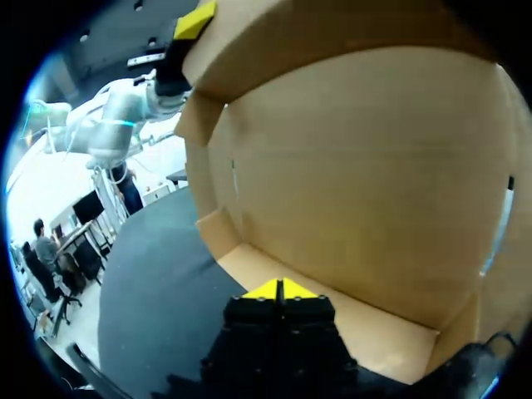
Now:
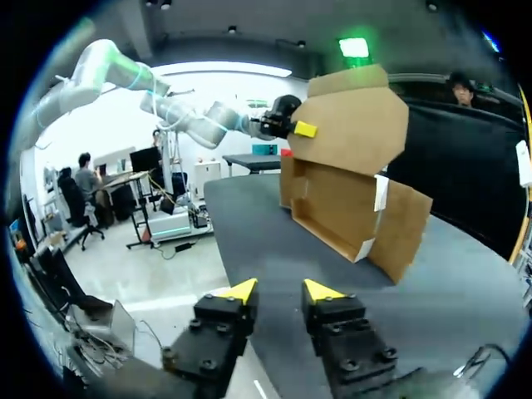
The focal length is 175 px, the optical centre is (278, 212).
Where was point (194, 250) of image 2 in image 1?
hidden
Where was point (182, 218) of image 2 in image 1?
hidden
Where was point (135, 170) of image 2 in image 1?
[82, 223]
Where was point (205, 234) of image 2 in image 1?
hidden
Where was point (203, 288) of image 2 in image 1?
hidden
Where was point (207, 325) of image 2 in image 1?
on the gripper
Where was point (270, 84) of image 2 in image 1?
hidden
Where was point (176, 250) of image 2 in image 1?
hidden
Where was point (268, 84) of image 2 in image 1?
hidden
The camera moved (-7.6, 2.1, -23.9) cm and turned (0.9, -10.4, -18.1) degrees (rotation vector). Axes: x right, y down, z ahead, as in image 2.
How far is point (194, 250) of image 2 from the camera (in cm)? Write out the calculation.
In image 1: hidden, so can't triangulate
Depth by eye: about 149.2 cm
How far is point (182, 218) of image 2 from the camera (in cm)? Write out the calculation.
In image 1: hidden, so can't triangulate
Depth by eye: about 147.6 cm
